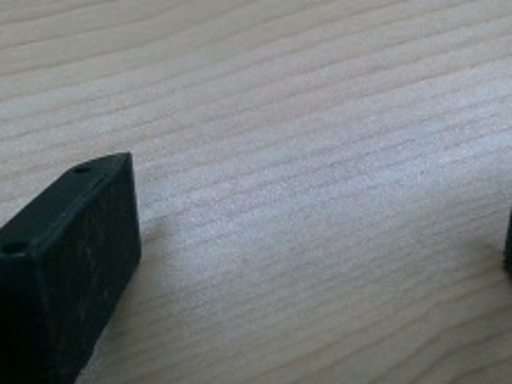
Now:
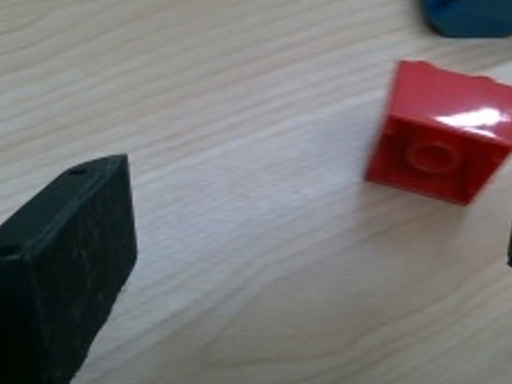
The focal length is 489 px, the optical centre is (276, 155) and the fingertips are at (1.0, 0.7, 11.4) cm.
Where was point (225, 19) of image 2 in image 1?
out of view
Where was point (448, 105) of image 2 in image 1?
out of view
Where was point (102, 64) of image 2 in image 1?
[234, 46]
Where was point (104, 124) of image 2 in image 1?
[236, 126]
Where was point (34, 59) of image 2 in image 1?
[152, 35]
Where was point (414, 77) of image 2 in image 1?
out of view
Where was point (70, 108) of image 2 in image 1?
[194, 102]
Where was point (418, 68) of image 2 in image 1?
out of view
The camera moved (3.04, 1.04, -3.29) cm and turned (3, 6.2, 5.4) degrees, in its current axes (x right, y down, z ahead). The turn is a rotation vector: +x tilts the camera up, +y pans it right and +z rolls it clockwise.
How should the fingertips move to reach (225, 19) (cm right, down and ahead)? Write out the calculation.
In image 1: out of view, so can't triangulate
Depth ≈ 17.6 cm
Right of the camera = (x - centre x) · depth / focal length = (225 - 276) · 17.6 / 489 = -1.8 cm
Down from the camera = (y - centre y) · depth / focal length = (19 - 155) · 17.6 / 489 = -4.9 cm
Offset = (right, down, depth) - fingertips = (-1.8, -4.9, 17.6) - (1.0, 0.7, 11.4) = (-2.8, -5.6, 6.2) cm
Is that point where the fingertips would close? no
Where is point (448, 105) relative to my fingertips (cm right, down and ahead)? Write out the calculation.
In image 1: out of view, so can't triangulate
Depth ≈ 11.9 cm
Right of the camera = (x - centre x) · depth / focal length = (448 - 276) · 11.9 / 489 = 4.2 cm
Down from the camera = (y - centre y) · depth / focal length = (105 - 155) · 11.9 / 489 = -1.2 cm
Offset = (right, down, depth) - fingertips = (4.2, -1.2, 11.9) - (1.0, 0.7, 11.4) = (3.2, -1.9, 0.5) cm
Is that point where the fingertips would close? maybe
